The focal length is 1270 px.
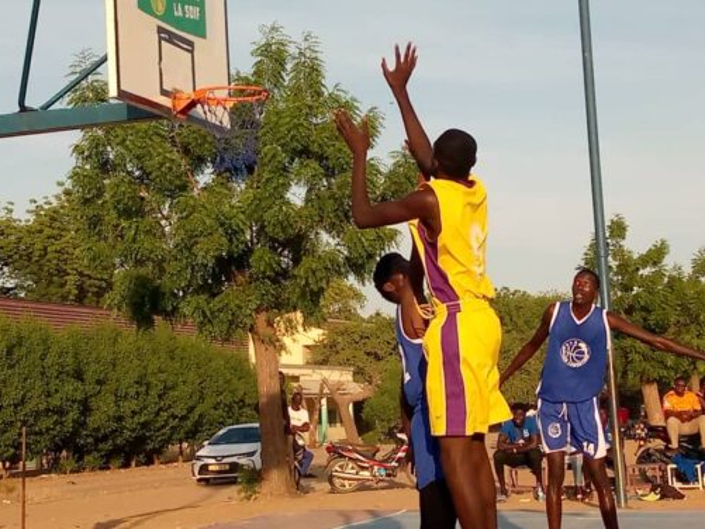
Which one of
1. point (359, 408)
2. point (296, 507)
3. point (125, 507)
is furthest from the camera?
point (359, 408)

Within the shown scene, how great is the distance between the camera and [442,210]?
583cm

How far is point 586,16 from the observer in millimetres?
15481

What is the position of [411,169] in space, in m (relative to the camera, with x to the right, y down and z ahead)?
(0.92, -1.48, 19.89)

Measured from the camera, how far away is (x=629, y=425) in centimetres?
2204

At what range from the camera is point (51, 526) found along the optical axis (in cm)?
1825

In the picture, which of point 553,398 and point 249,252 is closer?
point 553,398

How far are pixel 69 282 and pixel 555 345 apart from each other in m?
56.9

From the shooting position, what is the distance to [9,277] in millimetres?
65770

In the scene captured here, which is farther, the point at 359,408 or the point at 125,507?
the point at 359,408

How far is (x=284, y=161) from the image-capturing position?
19267 mm

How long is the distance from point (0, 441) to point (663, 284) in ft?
54.5

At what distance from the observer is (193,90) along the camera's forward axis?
13.0 meters

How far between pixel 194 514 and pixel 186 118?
311 inches

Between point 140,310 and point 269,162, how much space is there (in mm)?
3206

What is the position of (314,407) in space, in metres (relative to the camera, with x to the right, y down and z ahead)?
(-1.83, 6.88, 61.38)

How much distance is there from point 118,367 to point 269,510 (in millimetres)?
18562

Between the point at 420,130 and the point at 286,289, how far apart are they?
13889mm

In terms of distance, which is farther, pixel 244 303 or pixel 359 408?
pixel 359 408

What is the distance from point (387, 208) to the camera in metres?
5.63

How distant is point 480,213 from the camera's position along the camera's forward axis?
6.01 meters

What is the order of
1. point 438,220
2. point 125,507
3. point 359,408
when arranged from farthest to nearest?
point 359,408 → point 125,507 → point 438,220

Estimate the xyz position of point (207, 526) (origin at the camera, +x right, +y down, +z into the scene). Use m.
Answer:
(-1.75, 3.17, 15.42)
